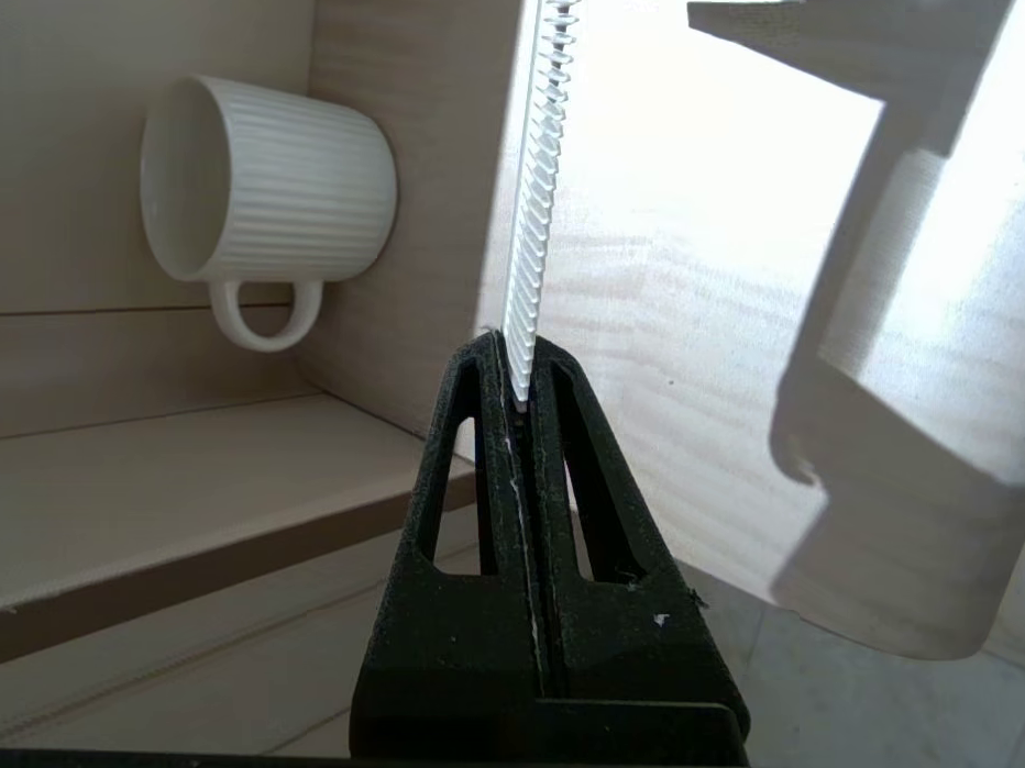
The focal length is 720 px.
the ribbed white mug near (268,189) grip opening (millimetres): 119
depth reading for the ribbed white mug near (268,189) (millimetres): 307
